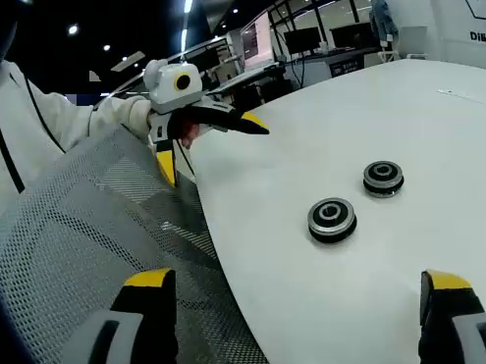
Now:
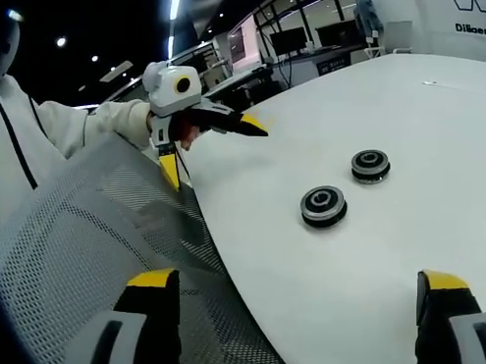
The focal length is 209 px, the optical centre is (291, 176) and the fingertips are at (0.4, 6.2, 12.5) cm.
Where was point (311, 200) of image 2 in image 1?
[319, 213]
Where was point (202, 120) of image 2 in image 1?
[203, 117]
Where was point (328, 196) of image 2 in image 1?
[337, 210]
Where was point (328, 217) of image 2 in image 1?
[337, 232]
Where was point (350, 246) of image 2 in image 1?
[357, 265]
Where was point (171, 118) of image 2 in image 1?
[171, 115]
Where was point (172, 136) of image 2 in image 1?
[170, 134]
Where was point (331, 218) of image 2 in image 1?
[340, 233]
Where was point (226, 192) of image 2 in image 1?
[228, 194]
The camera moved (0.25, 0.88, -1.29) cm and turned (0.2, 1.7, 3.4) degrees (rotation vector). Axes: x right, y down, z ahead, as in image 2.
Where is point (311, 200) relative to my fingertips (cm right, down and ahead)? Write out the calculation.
Same point in image 1: (319, 213)
Lens distortion: small
Corrected for the turn = (319, 213) rotated by (-0.2, -1.7, -3.4) degrees = (315, 212)
Disparity in y = 212 − 200 = 12 px
Pixels from centre = 212 − 176 = 36 px
Depth = (focal length × move down − pixels from centre × move ahead) ÷ disparity = (209 × 0.88 − 36 × (-1.29)) ÷ 12 = (183.92 − (-46.44)) ÷ 12 = 230.36 ÷ 12 = 19.2 cm
Right of the camera = (x − centre x) × depth ÷ focal length = (311 − 291) × 19.2 ÷ 209 = 1.8 cm
Down from the camera = (y − centre y) × depth ÷ focal length = (200 − 176) × 19.2 ÷ 209 = 2.2 cm
Offset = (right, down, depth) − fingertips = (1.8, 2.2, 19.2) − (0.4, 6.2, 12.5) = (1.4, -4.0, 6.7) cm
Between the fingers? no
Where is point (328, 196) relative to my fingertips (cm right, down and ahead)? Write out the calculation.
Same point in image 1: (337, 210)
Lens distortion: small
Corrected for the turn = (337, 210) rotated by (-0.2, -1.7, -3.4) degrees = (333, 208)
Disparity in y = 208 − 196 = 12 px
Pixels from centre = 208 − 176 = 32 px
Depth = (focal length × move down − pixels from centre × move ahead) ÷ disparity = (209 × 0.88 − 32 × (-1.29)) ÷ 12 = (183.92 − (-41.28)) ÷ 12 = 225.2 ÷ 12 = 18.8 cm
Right of the camera = (x − centre x) × depth ÷ focal length = (328 − 291) × 18.8 ÷ 209 = 3.3 cm
Down from the camera = (y − centre y) × depth ÷ focal length = (196 − 176) × 18.8 ÷ 209 = 1.8 cm
Offset = (right, down, depth) − fingertips = (3.3, 1.8, 18.8) − (0.4, 6.2, 12.5) = (2.9, -4.4, 6.3) cm
Between the fingers? no
